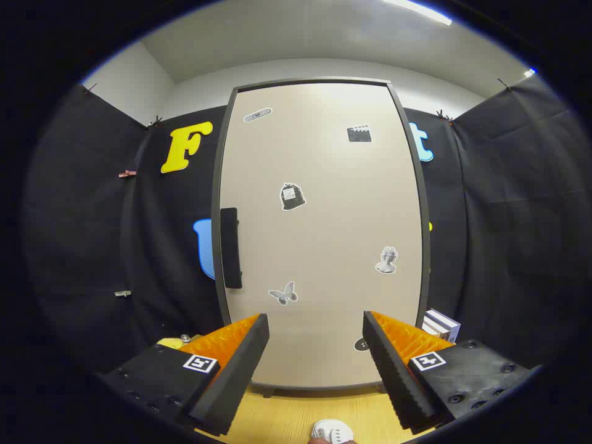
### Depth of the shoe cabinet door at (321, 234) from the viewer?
0.309 meters.

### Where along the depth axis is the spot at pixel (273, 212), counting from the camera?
0.322 meters.

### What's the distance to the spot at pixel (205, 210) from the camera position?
0.814 meters.

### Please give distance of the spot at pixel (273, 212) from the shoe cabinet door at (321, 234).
0.086 meters.

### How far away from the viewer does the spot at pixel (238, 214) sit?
0.329 meters.

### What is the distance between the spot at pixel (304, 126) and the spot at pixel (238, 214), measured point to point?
0.215 meters.

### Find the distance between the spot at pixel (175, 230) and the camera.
0.810 meters.

